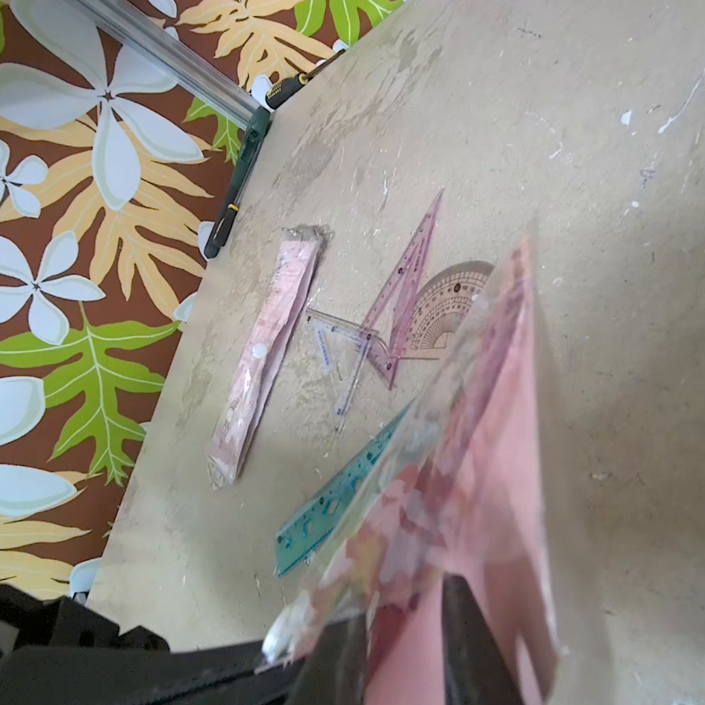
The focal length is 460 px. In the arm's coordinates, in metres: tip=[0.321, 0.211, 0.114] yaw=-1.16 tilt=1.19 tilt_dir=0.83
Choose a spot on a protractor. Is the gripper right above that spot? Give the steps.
Protractor: at (444, 300)
Where the gripper would land: (616, 623)
Error right in the picture ≈ -0.063 m
Error up in the picture ≈ 0.158 m
Picture right, in the arm's axes = (cos(yaw), sin(yaw)) = (cos(-1.16), sin(-1.16)) = (0.399, -0.917)
Picture up, in the arm's axes = (-sin(yaw), cos(yaw)) = (0.917, 0.399)
Move = error right * picture right + error up * picture up = -0.063 * (0.399, -0.917) + 0.158 * (0.917, 0.399) = (0.120, 0.121) m
New position = tip + move = (0.321, 0.211) + (0.120, 0.121) = (0.441, 0.332) m
Distance to move = sqrt(0.120^2 + 0.121^2) = 0.170 m
Lined up (within 0.02 m)? 0.170 >= 0.02, so no
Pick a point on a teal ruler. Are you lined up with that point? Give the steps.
Teal ruler: at (313, 523)
Where the gripper would land: (616, 623)
Error right in the picture ≈ -0.184 m
Error up in the picture ≈ 0.055 m
Picture right, in the arm's axes = (cos(yaw), sin(yaw)) = (cos(-1.16), sin(-1.16)) = (0.399, -0.917)
Picture up, in the arm's axes = (-sin(yaw), cos(yaw)) = (0.917, 0.399)
Move = error right * picture right + error up * picture up = -0.184 * (0.399, -0.917) + 0.055 * (0.917, 0.399) = (-0.023, 0.191) m
New position = tip + move = (0.321, 0.211) + (-0.023, 0.191) = (0.298, 0.402) m
Distance to move = sqrt((-0.023)^2 + 0.191^2) = 0.192 m
Lined up (within 0.02 m)? 0.192 >= 0.02, so no
